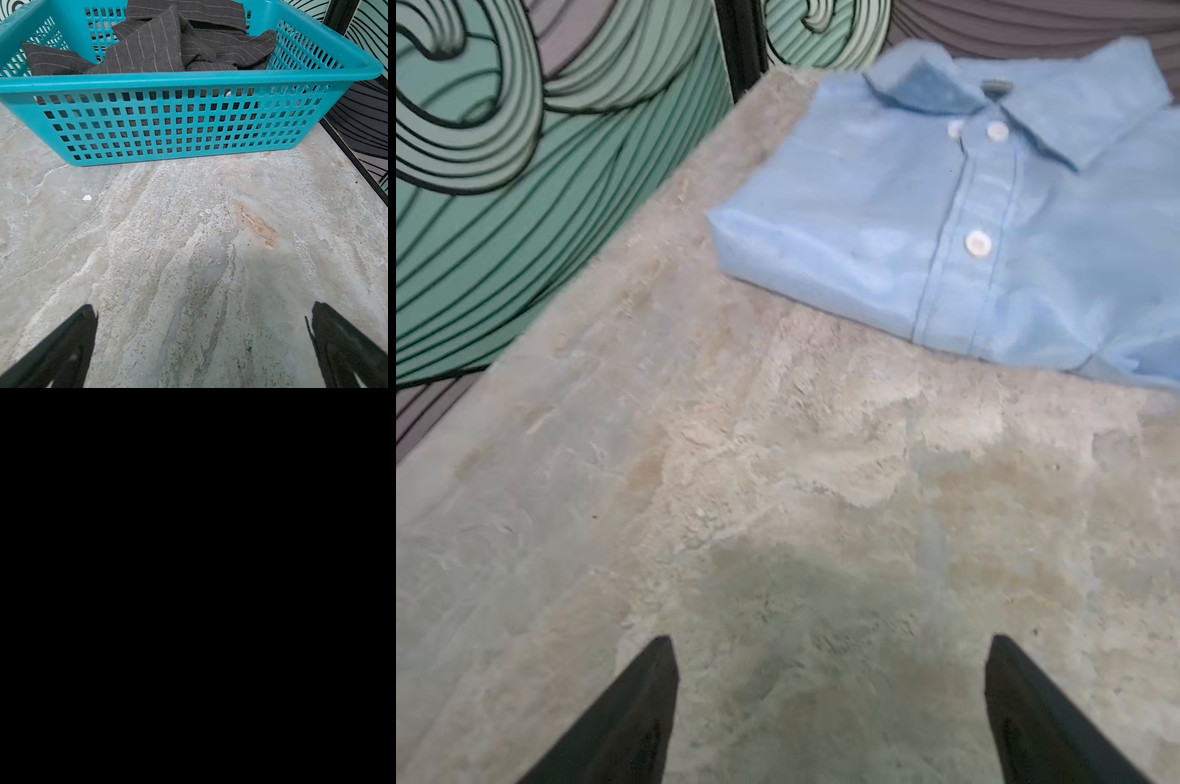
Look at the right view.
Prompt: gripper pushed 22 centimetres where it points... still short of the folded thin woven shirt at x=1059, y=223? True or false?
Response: False

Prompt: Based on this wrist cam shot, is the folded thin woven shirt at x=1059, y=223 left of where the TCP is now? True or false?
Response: False

